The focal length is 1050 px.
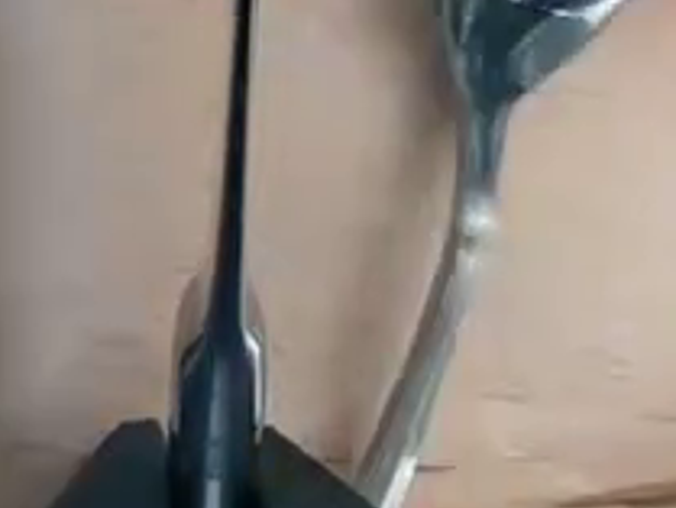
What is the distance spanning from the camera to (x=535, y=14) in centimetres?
11.8

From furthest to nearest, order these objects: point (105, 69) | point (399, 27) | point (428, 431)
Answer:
point (428, 431) > point (399, 27) > point (105, 69)

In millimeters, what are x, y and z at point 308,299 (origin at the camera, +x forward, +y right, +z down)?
(115, -4, 5)

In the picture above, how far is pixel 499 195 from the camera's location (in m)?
0.129

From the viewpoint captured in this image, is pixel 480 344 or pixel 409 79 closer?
pixel 409 79

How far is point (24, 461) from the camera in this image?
0.317 ft

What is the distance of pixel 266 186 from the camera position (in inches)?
4.18

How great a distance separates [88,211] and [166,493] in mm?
27

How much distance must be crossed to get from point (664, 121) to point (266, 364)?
0.215 ft

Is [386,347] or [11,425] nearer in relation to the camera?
[11,425]

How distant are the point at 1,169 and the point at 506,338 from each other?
75 millimetres

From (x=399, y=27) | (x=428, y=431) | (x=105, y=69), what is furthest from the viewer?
(x=428, y=431)

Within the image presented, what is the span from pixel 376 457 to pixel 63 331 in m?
0.047

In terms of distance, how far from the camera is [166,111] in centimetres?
9.6

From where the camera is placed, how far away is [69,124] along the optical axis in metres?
0.089

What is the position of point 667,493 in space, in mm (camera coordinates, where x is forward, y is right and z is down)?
(182, 51, 38)

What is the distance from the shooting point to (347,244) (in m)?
0.116

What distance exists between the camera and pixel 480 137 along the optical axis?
12.2 cm

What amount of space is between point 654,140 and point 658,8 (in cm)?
1.8

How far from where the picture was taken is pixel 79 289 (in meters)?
0.095

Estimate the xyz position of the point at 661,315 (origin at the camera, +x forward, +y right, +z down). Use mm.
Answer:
(163, 44, 9)

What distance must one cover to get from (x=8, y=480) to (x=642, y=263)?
0.310 ft
